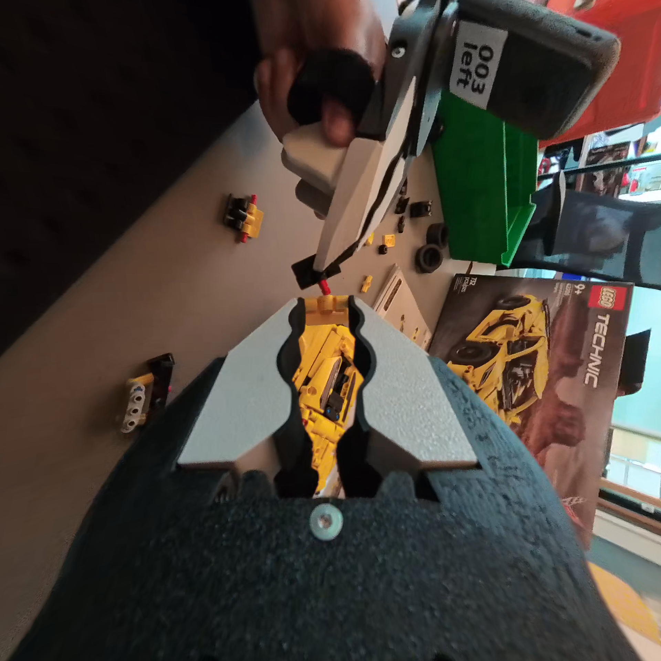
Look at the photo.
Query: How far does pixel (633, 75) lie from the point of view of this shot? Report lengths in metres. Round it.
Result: about 0.63 m
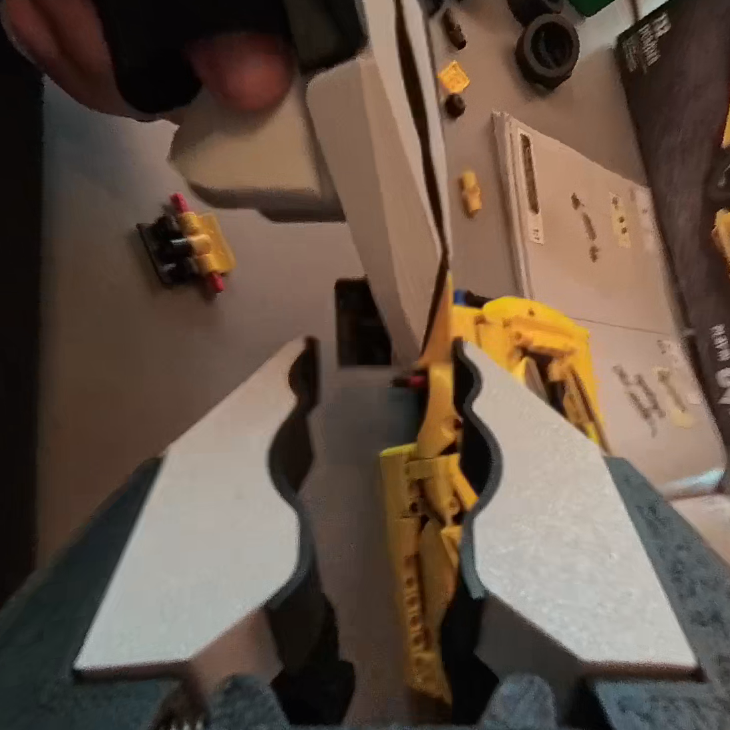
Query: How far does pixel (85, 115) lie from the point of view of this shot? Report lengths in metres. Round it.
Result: about 0.21 m
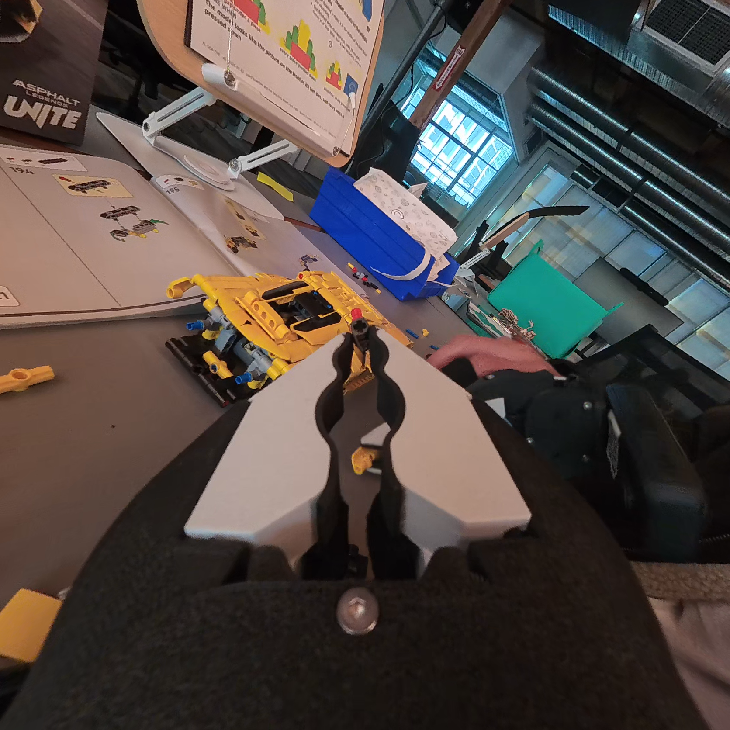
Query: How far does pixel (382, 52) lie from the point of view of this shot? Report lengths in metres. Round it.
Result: about 4.62 m
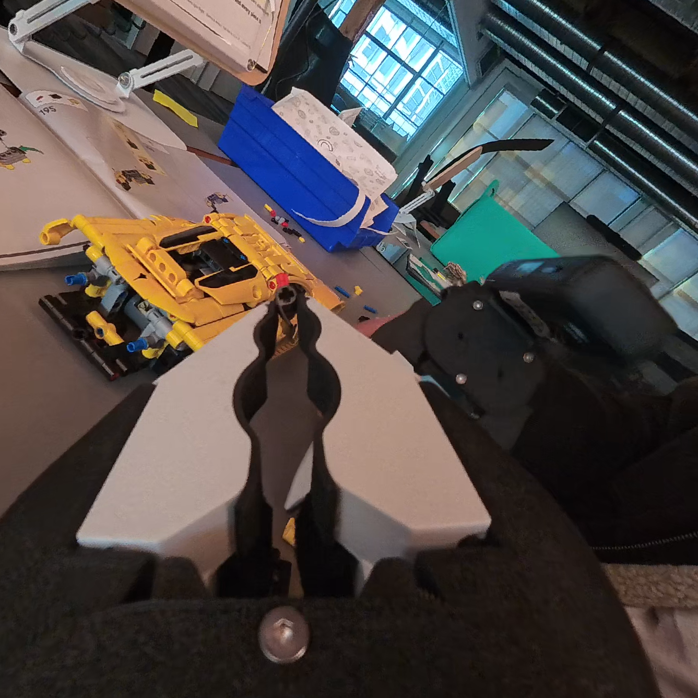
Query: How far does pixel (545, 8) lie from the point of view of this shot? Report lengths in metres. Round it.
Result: about 4.73 m
